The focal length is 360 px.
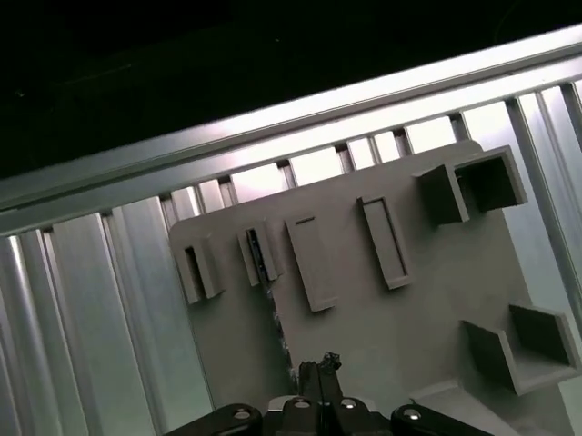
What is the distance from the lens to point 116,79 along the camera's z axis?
996 millimetres

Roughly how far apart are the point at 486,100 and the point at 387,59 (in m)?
0.873

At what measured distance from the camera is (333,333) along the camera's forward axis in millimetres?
222

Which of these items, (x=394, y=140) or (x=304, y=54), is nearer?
(x=394, y=140)

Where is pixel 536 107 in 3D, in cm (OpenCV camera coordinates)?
(16.6, -7.8, 24.0)

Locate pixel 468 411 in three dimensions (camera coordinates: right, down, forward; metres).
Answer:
(0.094, 0.099, 0.187)

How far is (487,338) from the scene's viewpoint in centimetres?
19.7

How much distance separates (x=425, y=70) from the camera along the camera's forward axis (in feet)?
0.779

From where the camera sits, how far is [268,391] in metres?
0.221

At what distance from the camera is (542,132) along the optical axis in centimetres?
23.9

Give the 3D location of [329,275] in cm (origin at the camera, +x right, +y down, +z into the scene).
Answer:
(2.4, 3.1, 21.5)

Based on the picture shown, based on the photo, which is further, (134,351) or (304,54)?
(304,54)

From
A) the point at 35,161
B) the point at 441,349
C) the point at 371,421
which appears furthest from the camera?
the point at 35,161

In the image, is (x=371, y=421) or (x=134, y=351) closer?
(x=371, y=421)

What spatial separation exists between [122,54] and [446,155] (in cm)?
104.8

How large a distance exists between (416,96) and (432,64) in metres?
0.024

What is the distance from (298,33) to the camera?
3.373 feet

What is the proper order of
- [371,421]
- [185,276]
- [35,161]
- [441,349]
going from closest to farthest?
[371,421] < [185,276] < [441,349] < [35,161]

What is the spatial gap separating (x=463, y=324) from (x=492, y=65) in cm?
17.2

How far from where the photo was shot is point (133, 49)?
1.002 metres

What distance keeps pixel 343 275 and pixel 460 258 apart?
75 mm

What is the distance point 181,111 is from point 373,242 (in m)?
0.904

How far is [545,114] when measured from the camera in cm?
24.1
